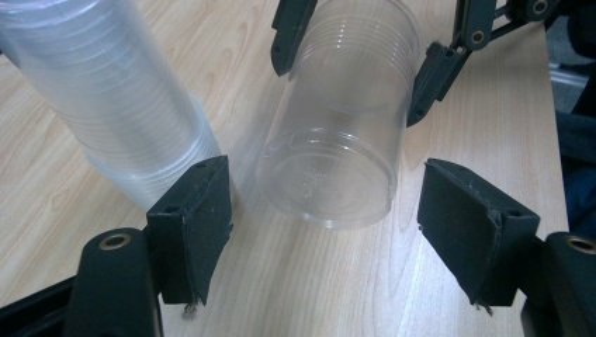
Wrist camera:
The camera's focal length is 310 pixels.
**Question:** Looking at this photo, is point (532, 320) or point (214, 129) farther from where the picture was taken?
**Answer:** Point (214, 129)

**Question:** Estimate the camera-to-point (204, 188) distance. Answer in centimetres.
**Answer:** About 8.2 cm

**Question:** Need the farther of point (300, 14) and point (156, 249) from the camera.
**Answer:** Point (300, 14)

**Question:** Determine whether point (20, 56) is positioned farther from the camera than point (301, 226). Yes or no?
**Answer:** No

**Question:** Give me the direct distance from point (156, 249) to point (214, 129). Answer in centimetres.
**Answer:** About 23.6 cm

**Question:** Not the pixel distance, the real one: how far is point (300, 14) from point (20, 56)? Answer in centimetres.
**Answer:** About 10.8 cm

